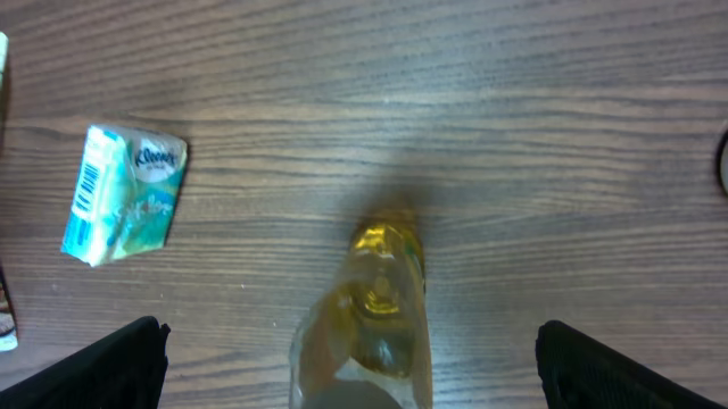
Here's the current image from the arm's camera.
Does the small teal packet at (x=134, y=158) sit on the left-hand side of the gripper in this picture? Yes.
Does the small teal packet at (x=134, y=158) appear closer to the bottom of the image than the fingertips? No.
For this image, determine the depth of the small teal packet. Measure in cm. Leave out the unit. 19.6
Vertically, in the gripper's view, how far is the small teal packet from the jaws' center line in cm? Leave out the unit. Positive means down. -1.1
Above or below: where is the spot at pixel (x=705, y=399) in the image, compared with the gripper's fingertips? Below.
